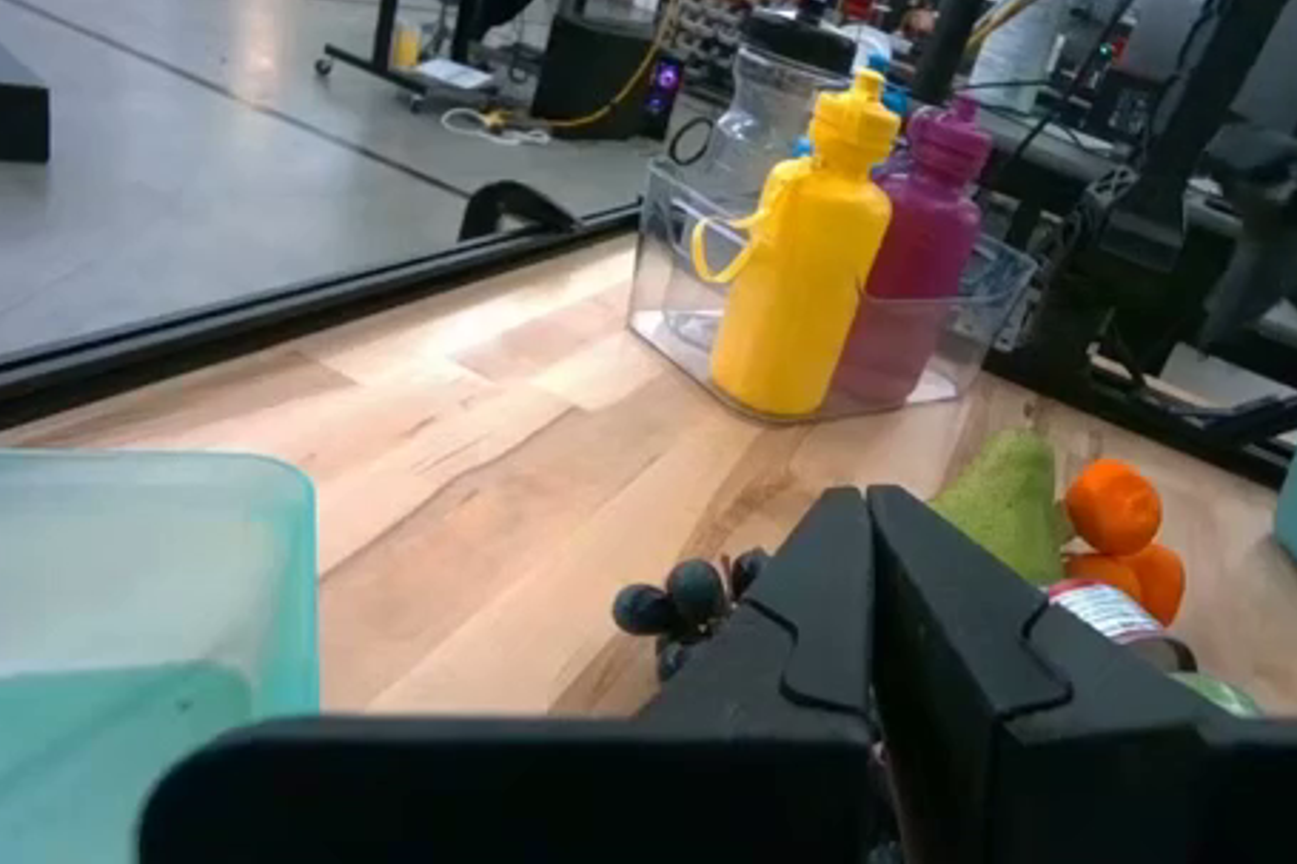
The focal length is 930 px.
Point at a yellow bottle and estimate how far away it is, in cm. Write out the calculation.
Location: (822, 218)
Endpoints: (751, 405), (875, 71)
Apparent size = √((875 − 751)² + (405 − 71)²) = 356 px
Real size ≈ 19.6 cm
Distance from the camera = focal length × real size / apparent size = 930 × 19.6 / 356 = 51.2 cm
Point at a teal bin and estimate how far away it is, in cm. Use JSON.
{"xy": [86, 580], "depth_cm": 24.7}
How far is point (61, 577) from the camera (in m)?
0.24
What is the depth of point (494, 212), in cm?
66.2
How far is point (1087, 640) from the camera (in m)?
0.07
